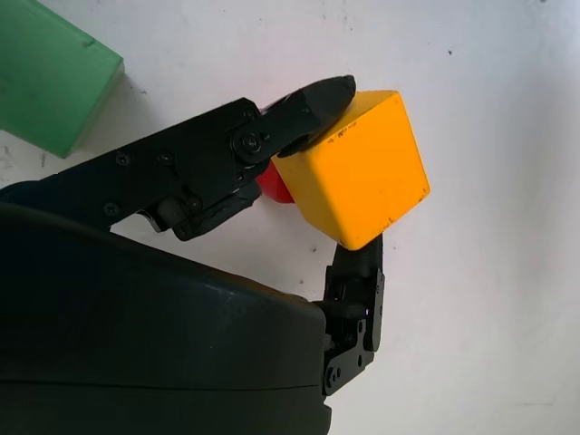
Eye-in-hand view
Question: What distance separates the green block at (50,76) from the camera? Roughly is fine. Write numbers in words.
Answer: Thirteen centimetres

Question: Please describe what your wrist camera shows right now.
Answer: My black gripper is holding a yellow-orange block above a pale, lightly marked surface. A red object is partly hidden behind the block and gripper, and a green block sits in the upper left corner.

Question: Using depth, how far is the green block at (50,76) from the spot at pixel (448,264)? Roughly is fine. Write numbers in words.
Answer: Thirty-two centimetres

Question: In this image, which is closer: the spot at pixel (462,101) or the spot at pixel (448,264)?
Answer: The spot at pixel (462,101)

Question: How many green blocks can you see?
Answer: One.

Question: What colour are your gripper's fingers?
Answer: Black.

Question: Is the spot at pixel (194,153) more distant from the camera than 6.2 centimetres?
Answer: Yes

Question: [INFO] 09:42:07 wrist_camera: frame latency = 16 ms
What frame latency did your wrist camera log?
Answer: 16 ms.

